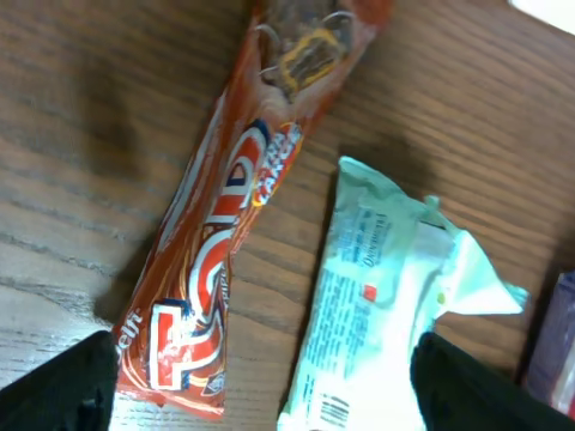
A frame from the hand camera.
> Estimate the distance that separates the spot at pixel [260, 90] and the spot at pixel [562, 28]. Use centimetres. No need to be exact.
16
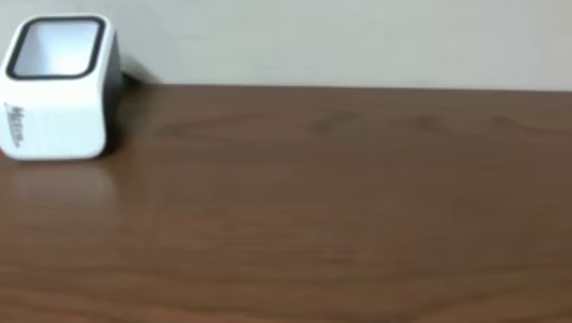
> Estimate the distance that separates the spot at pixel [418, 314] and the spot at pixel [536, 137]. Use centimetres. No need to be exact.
26
